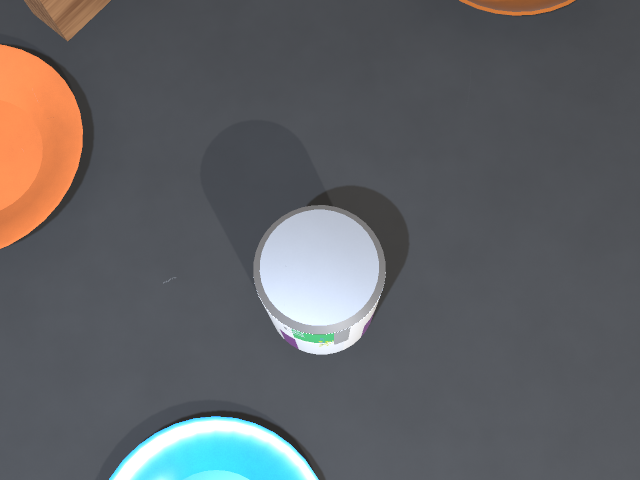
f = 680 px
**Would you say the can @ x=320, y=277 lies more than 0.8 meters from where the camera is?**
No.

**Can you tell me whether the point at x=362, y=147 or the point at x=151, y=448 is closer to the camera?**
point at x=151, y=448

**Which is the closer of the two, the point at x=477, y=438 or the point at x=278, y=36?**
point at x=477, y=438

